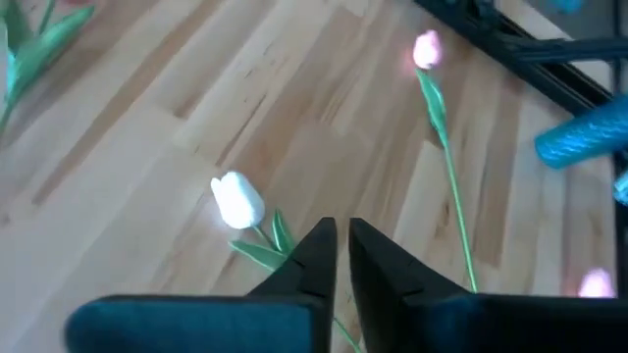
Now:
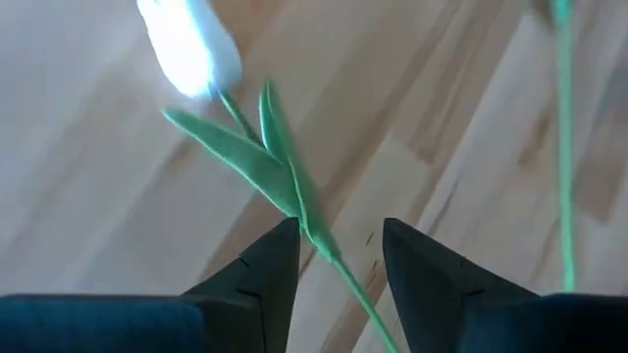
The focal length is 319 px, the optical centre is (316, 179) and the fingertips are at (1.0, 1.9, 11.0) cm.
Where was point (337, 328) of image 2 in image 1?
out of view
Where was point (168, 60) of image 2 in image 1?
[227, 211]
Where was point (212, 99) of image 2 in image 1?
[248, 227]
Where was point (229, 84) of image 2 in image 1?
[259, 220]
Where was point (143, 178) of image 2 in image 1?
[211, 281]
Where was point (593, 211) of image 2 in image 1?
[487, 260]
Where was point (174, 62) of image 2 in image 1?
[231, 213]
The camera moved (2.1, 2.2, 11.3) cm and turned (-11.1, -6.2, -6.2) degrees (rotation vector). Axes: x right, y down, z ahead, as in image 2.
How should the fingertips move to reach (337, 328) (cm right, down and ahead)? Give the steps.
Match in image 1: out of view, so can't triangulate
Depth: about 16.4 cm
Right of the camera = (x - centre x) * depth / focal length = (337 - 316) * 16.4 / 319 = 1.1 cm
Down from the camera = (y - centre y) * depth / focal length = (328 - 179) * 16.4 / 319 = 7.7 cm
From the fingertips = (right, down, depth) - fingertips = (1.1, 7.7, 16.4) - (1.0, 1.9, 11.0) = (0.1, 5.8, 5.4) cm
Would the fingertips close on that exact spot? no
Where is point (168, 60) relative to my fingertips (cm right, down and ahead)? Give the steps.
Match in image 1: (227, 211)
Lens distortion: small
Without the rotation = (227, 211) rotated by (11.1, 6.2, 6.2) degrees = (264, 141)
Disparity in x = 264 - 168 = 96 px
Pixels from centre = 264 - 316 = -52 px
Depth = (focal length * move right - pixels from centre * move ahead) / disparity = (319 * 2.1 - (-52) * 11.3) / 96 = (669.9 - (-587.6)) / 96 = 1257.5 / 96 = 13.1 cm
Right of the camera = (x - centre x) * depth / focal length = (168 - 316) * 13.1 / 319 = -6.1 cm
Down from the camera = (y - centre y) * depth / focal length = (60 - 179) * 13.1 / 319 = -4.9 cm
From the fingertips = (right, down, depth) - fingertips = (-6.1, -4.9, 13.1) - (1.0, 1.9, 11.0) = (-7.1, -6.8, 2.1) cm
Would the fingertips close on that exact spot? no
